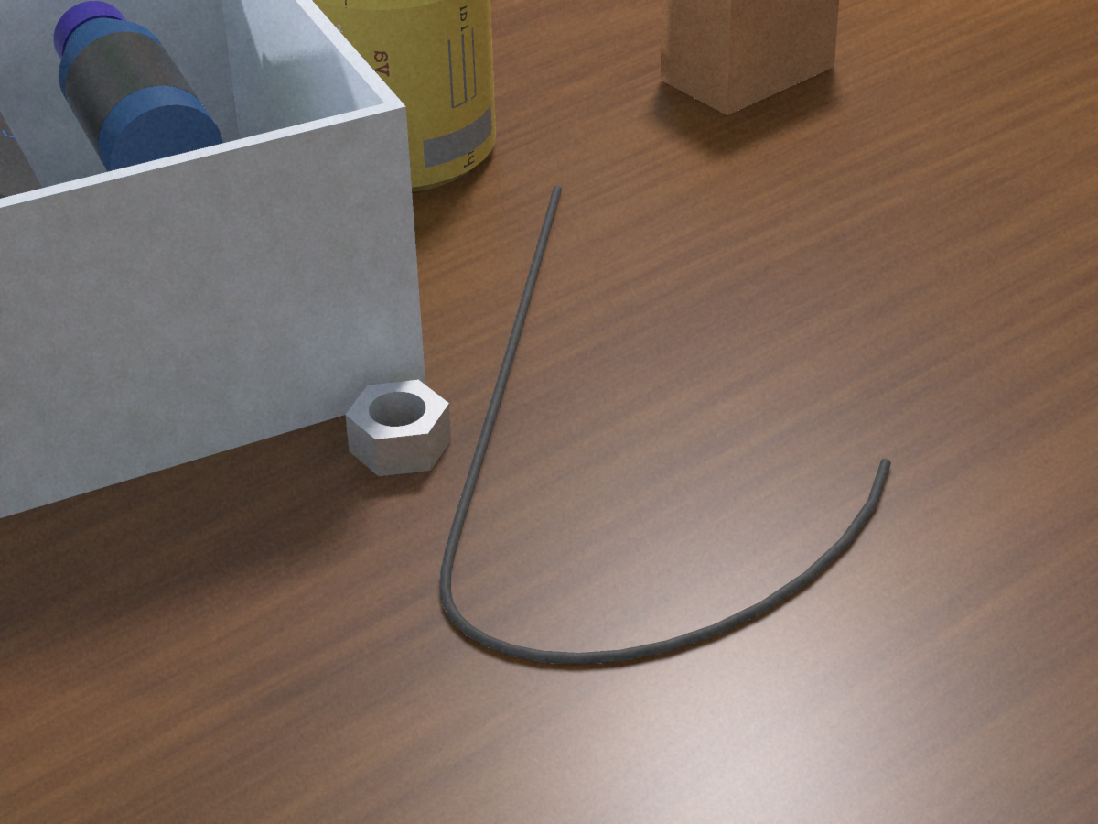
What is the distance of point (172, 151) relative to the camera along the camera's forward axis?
0.74 meters

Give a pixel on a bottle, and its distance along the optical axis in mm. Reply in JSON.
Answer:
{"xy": [127, 89], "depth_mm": 742}

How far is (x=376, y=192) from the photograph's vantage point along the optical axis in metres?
0.71

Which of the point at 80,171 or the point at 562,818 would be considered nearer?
the point at 562,818

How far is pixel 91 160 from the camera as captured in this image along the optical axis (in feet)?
2.88

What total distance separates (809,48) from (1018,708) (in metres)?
0.40

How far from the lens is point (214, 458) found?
740 millimetres

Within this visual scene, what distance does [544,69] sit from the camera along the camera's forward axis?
96.7 centimetres

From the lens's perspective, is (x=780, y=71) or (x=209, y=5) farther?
(x=780, y=71)

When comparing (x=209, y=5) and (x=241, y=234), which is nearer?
(x=241, y=234)

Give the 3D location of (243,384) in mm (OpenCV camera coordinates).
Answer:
(-108, -10, 731)

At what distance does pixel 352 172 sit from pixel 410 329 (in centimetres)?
7.2

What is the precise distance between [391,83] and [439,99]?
23 mm

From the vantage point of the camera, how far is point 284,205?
2.286ft

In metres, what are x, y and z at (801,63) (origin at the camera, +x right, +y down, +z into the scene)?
(0.115, -0.159, 0.944)

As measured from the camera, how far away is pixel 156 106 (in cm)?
73.0

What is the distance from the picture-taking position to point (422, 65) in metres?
0.84

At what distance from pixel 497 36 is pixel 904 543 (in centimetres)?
40.1
